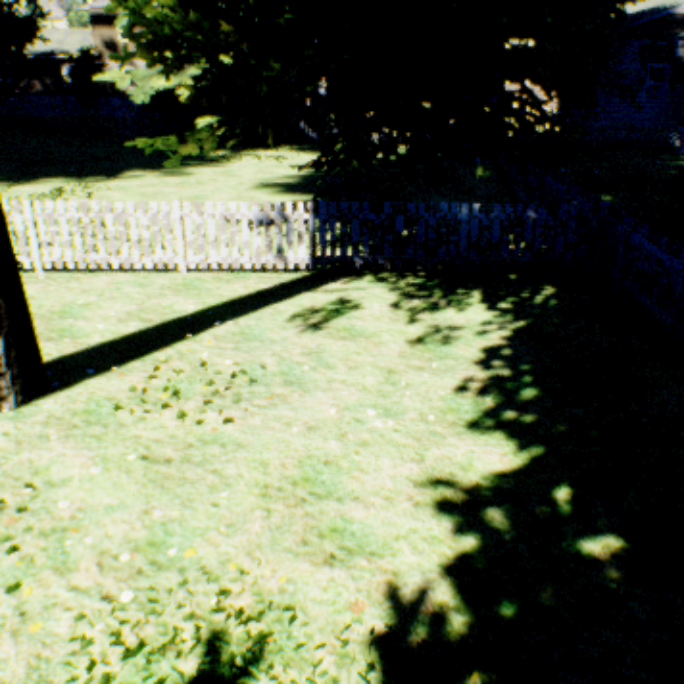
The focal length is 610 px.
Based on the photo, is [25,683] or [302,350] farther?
[302,350]

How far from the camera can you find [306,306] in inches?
382

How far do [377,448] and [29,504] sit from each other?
10.3 ft

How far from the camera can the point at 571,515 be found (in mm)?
5386

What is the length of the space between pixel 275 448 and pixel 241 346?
2.42 m

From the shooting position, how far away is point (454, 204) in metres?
10.4

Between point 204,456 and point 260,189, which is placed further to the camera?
point 260,189

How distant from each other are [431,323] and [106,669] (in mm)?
5989

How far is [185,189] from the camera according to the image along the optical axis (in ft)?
58.3

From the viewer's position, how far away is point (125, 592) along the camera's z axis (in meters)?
4.77

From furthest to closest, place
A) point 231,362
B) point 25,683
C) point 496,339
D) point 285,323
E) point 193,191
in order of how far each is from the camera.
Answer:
point 193,191 → point 285,323 → point 496,339 → point 231,362 → point 25,683

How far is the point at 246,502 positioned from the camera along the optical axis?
5656 mm

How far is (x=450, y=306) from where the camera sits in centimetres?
962

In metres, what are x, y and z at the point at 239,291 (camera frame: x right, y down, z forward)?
(-1.68, -0.89, 10.34)

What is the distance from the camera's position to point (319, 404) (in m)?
7.10

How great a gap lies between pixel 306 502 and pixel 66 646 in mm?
1999

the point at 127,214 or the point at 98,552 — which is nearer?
the point at 98,552

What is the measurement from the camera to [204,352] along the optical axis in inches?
328

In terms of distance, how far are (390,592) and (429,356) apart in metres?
3.83

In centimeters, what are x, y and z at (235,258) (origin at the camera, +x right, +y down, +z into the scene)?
(-187, -153, 1098)

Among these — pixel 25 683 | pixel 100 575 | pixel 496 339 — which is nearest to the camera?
pixel 25 683

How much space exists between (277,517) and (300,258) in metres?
6.23

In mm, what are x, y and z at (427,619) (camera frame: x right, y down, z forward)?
(614, 1909, 4515)
